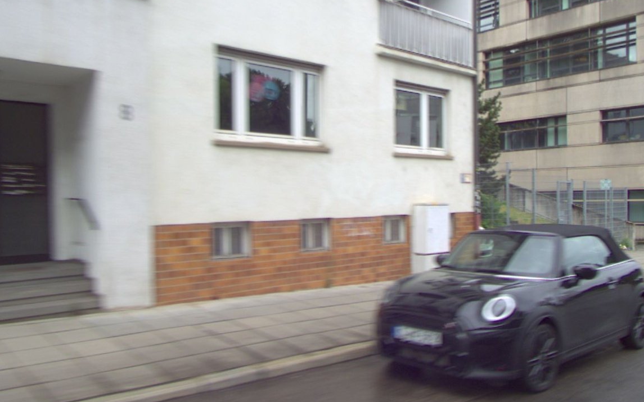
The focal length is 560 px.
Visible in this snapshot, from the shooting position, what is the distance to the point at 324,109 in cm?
976

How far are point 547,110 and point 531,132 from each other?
178 cm

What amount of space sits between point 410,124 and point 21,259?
30.2 feet

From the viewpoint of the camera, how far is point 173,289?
7708mm

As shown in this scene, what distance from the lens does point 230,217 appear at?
328 inches

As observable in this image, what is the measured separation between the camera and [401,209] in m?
11.0

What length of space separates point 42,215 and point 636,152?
97.3 ft

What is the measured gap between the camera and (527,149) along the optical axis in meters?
33.8

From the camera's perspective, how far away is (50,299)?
685 cm

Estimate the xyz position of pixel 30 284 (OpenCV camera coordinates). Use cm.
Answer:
(-369, 102, 696)

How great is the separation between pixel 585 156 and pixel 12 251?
99.7 ft

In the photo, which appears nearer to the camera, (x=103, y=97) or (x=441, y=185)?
(x=103, y=97)

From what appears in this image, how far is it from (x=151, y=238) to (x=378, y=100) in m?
5.09

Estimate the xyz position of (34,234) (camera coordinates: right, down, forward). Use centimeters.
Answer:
(-405, 46, 774)

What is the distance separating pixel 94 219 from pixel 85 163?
0.89 meters

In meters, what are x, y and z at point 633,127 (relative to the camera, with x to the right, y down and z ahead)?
(19.72, -4.48, 35.99)

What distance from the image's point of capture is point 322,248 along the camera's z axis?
385 inches

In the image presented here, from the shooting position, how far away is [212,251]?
994 cm

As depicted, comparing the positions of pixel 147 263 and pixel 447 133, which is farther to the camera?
pixel 447 133

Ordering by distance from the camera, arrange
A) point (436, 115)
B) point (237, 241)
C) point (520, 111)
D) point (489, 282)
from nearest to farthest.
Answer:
1. point (489, 282)
2. point (237, 241)
3. point (436, 115)
4. point (520, 111)

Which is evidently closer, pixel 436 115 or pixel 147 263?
pixel 147 263

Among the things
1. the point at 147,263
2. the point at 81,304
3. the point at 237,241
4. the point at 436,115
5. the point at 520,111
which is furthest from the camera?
the point at 520,111

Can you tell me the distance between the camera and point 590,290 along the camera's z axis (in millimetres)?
5656
